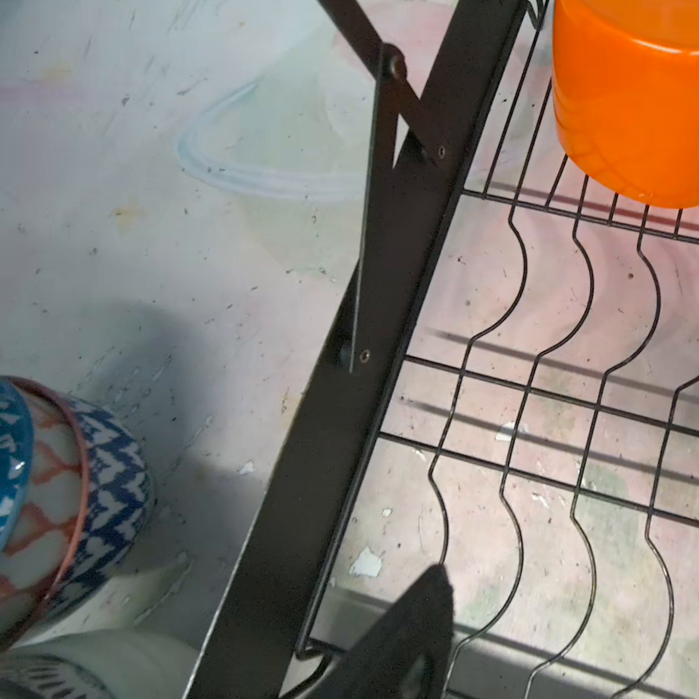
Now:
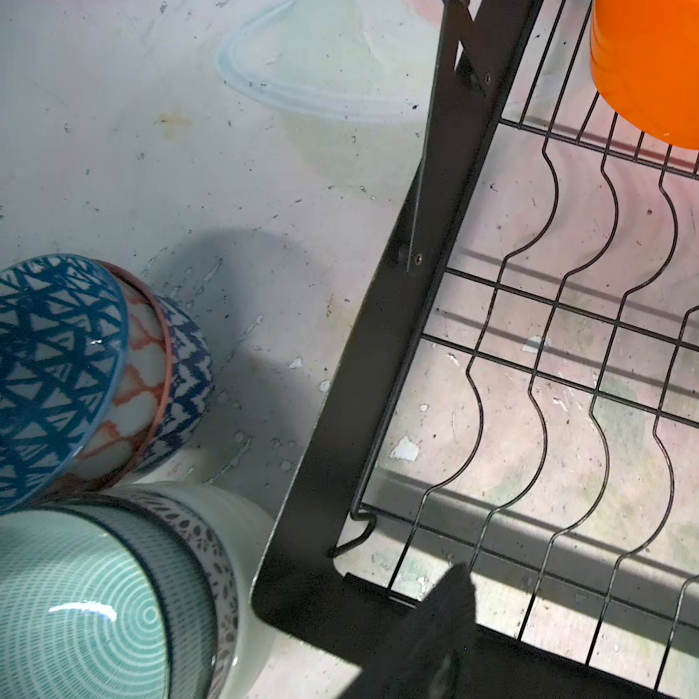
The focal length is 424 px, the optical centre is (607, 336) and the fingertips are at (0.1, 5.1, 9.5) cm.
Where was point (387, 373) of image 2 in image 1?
[340, 475]
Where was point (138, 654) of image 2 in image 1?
out of view
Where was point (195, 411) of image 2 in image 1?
[121, 540]
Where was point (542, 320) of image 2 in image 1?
[516, 403]
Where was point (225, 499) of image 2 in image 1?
[142, 653]
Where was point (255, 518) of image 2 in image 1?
[176, 666]
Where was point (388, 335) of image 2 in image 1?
[340, 433]
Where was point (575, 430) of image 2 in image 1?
[559, 530]
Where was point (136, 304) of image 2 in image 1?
[49, 427]
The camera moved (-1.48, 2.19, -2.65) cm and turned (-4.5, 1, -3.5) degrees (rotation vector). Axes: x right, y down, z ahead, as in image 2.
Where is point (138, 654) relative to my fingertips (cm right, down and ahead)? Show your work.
In image 1: out of view, so can't triangulate
Estimated depth ~ 15.5 cm
Right of the camera ~ -17.3 cm
Down from the camera ~ 10.8 cm
Offset = (right, down, depth) - fingertips = (-17.3, 10.8, 15.5) - (0.1, 5.1, 9.5) = (-17.4, 5.7, 6.0) cm
Would closing now pinch that exact spot? no
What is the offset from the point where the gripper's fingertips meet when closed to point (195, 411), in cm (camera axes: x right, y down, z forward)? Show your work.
In image 1: (121, 540)
Lens distortion: small
Corrected for the turn = (121, 540) rotated by (4.5, -1, 3.5) degrees = (109, 475)
Shift in x = 109 - 195 = -86 px
Pixels from centre = 109 - 607 = -498 px
Depth = (focal length * move right - pixels from centre * move ahead) / shift = (424 * (-1.48) - (-498) * (-2.65)) / (-86) = (-627.52 - 1319.7) / (-86) = -1947.22 / (-86) = 22.6 cm
Right of the camera ~ -22.1 cm
Down from the camera ~ 3.7 cm
Offset = (right, down, depth) - fingertips = (-22.1, 3.7, 22.6) - (0.1, 5.1, 9.5) = (-22.2, -1.4, 13.1) cm
Would closing now pinch that exact spot? no
